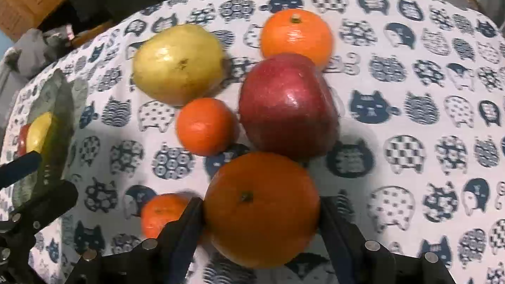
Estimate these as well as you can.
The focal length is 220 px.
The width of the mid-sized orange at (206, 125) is 42 millimeters.
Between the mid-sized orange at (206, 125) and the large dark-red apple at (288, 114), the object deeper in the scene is the mid-sized orange.
